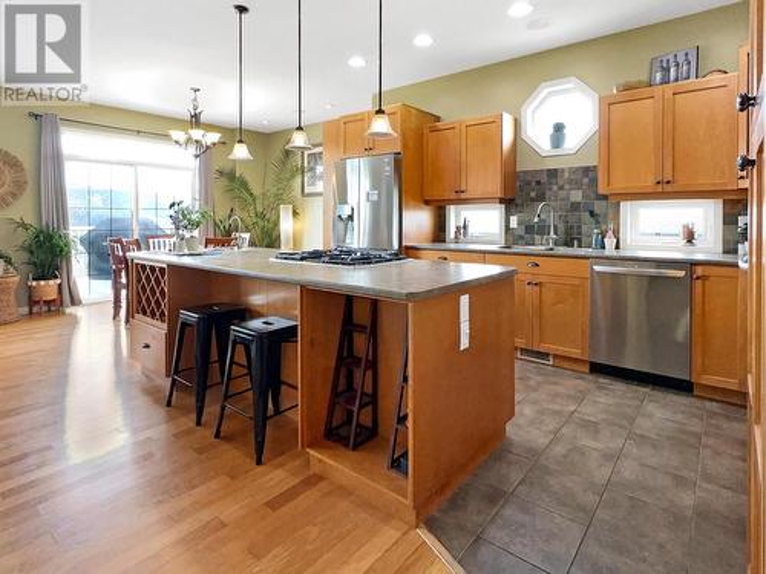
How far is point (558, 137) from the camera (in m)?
4.16
